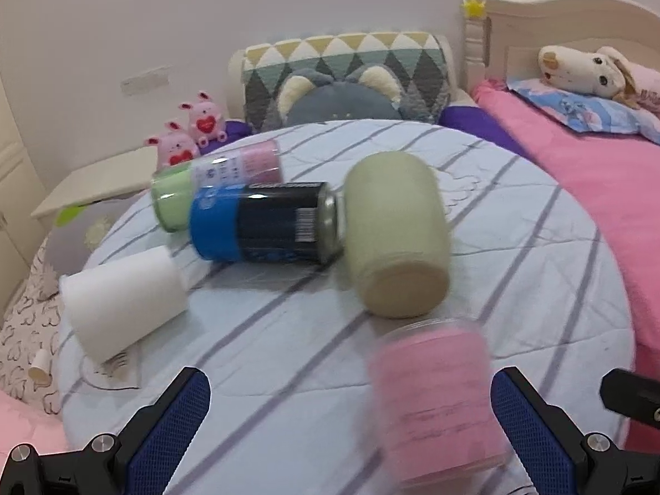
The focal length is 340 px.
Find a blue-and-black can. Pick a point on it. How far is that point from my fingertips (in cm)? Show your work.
Where the fingertips would meet: at (347, 361), depth ~ 13.1 cm
Blue-and-black can: at (252, 223), depth ~ 23.9 cm
Ahead = object depth - fingertip depth = 23.9 - 13.1 = 10.8 cm
Right of the fingertips ~ -6.9 cm
Down from the fingertips ~ -7.0 cm
Straight-line distance = sqrt(ahead**2 + right**2 + down**2) = sqrt(10.8**2 + (-6.9)**2 + (-7.0)**2) = 14.6 cm
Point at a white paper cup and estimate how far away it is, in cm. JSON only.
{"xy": [113, 303], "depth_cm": 18.5}
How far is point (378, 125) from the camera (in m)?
0.47
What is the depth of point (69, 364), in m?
0.21
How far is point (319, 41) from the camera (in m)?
0.95
